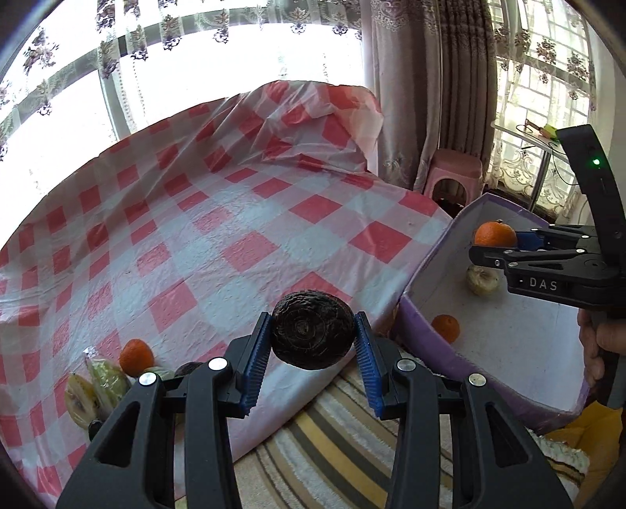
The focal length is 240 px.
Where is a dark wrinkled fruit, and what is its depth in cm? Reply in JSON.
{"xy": [311, 329], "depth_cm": 10.7}
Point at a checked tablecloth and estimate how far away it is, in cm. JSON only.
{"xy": [234, 219], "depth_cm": 33.8}
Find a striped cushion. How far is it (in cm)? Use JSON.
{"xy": [332, 442], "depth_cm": 12.7}
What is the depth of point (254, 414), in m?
0.150
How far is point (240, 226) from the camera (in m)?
0.322
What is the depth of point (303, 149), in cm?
42.2
